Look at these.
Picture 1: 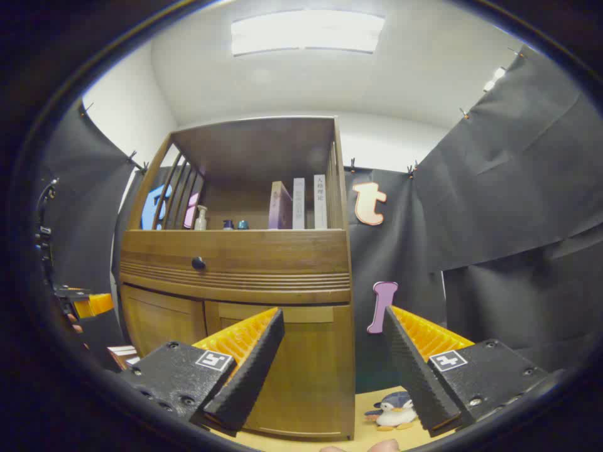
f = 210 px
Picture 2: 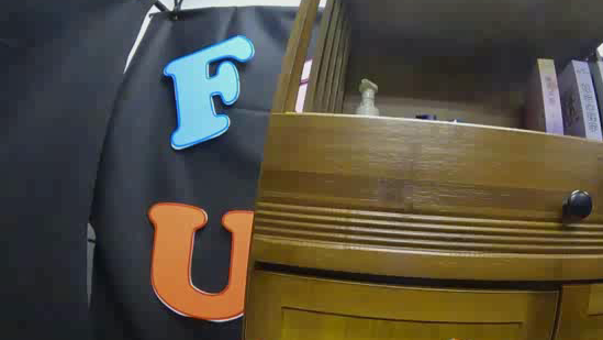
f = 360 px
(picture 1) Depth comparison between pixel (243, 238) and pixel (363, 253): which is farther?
pixel (363, 253)
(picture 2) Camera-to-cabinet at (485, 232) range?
0.232 m
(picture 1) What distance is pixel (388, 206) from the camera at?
1.094 m
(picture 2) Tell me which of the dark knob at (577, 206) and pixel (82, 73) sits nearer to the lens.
the dark knob at (577, 206)
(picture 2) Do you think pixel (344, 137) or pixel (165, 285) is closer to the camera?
pixel (344, 137)
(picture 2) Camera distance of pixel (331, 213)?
0.259 m
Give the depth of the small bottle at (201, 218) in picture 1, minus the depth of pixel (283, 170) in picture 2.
0.488 m
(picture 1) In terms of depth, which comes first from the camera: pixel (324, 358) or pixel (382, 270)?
pixel (324, 358)
